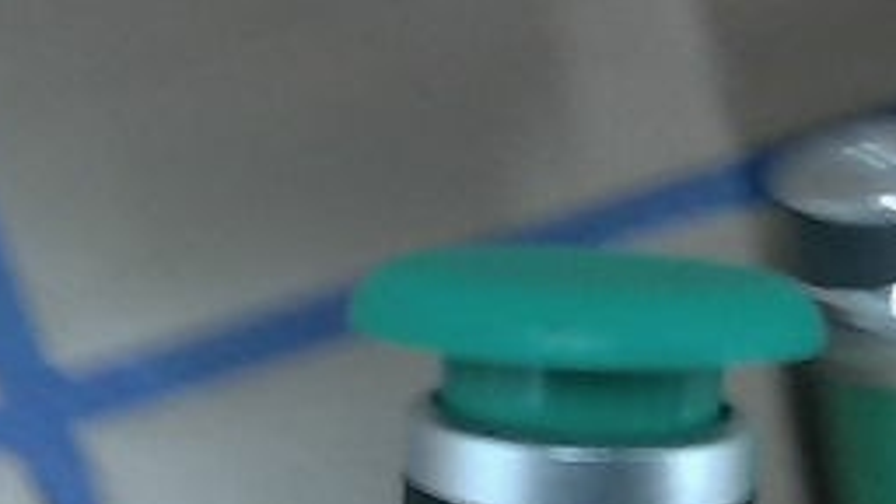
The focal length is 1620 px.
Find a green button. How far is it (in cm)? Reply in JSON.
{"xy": [568, 344], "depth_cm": 13.0}
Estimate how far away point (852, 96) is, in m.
0.27
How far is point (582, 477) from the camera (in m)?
0.13
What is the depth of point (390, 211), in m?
0.26
